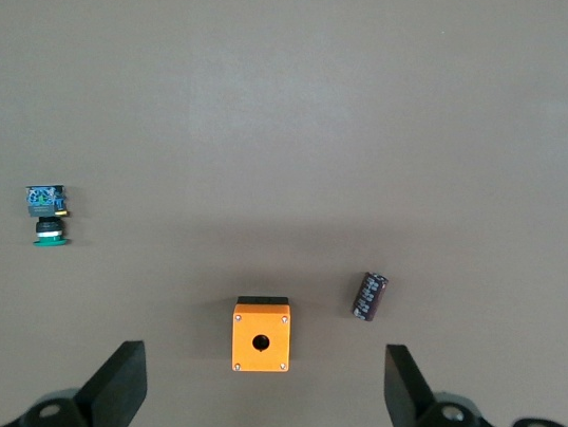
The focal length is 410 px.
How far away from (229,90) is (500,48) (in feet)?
1.203

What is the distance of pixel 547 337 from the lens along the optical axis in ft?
1.950

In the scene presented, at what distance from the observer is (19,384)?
1.938 ft

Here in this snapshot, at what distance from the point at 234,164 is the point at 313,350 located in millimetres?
287

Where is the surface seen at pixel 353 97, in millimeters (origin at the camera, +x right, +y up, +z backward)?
(92, 154, -537)

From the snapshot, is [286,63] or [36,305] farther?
[36,305]

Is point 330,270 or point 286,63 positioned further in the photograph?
point 330,270

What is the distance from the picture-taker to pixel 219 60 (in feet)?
1.729

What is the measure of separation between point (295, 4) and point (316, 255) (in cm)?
33.2

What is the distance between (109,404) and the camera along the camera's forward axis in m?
0.123

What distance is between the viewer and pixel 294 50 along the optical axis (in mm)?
527

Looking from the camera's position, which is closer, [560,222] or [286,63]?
[286,63]

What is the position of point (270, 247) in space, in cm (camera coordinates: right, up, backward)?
(-1.8, -4.7, -56.6)

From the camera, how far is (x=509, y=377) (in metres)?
0.603

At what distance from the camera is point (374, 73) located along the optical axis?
20.98 inches

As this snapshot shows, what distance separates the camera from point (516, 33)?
1.731ft

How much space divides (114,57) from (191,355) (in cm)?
41.7

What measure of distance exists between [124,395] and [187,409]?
0.526 m

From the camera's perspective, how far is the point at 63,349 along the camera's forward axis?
1.916ft

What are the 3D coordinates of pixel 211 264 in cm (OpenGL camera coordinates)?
(-9.9, -7.0, -56.9)

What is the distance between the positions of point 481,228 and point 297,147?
285mm
